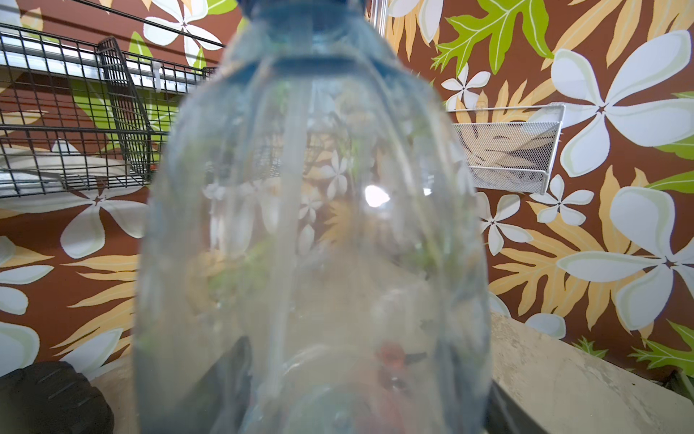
> Pixel x=115, y=319 or pixel x=440, y=28, farther from camera?
a. pixel x=115, y=319
b. pixel x=440, y=28
b.
> Please give distance of pixel x=81, y=297 from pixel x=498, y=348.
a. 27 inches
b. 15 inches
a.
> Which is closer: pixel x=498, y=348, pixel x=448, y=101?
a. pixel x=448, y=101
b. pixel x=498, y=348
b.
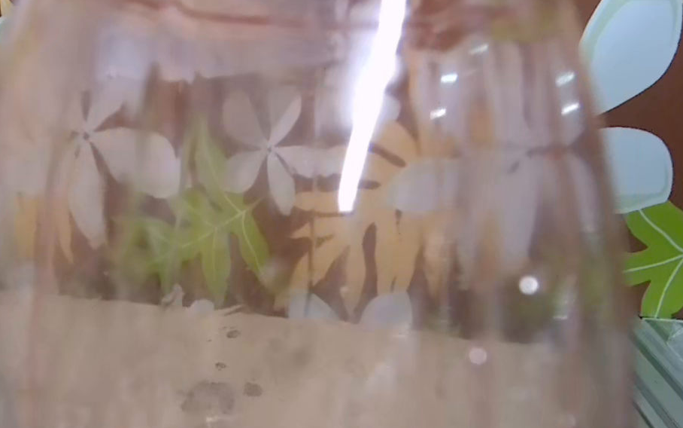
> Please give distance of pixel x=617, y=100 from pixel x=563, y=33.
a. 1 inch
b. 4 inches
c. 2 inches
d. 6 inches
b.
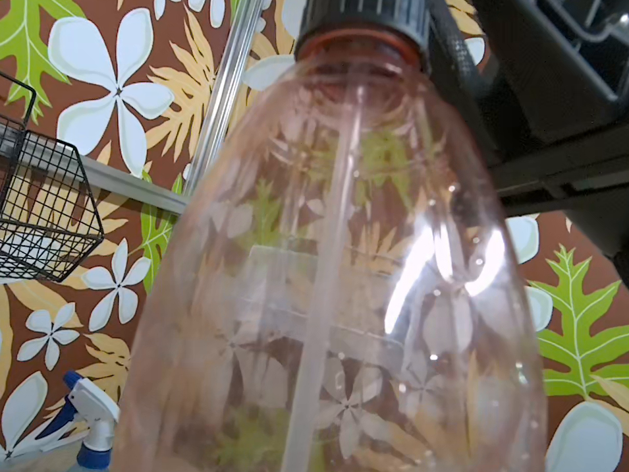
> Please give distance of pixel x=115, y=88 from pixel x=606, y=335.
a. 12 inches
b. 19 inches
c. 29 inches
c.
